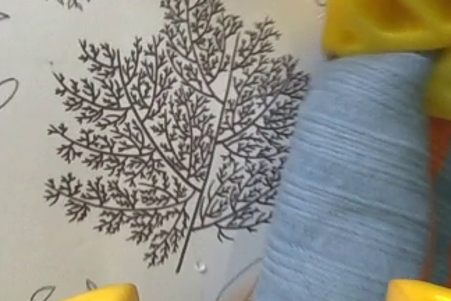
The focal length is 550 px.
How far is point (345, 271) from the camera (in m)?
0.101
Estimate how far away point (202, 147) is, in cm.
12.1
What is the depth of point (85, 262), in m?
0.110
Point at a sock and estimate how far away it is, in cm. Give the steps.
Pixel: (351, 220)
Endpoints: (271, 227), (421, 262)
Size in the image = √((421 - 271)² + (262 - 227)²) = 154 px
Actual size ≈ 3.0 cm
Depth = focal length · actual size / size in the image = 550 · 3.0 / 154 = 10.7 cm
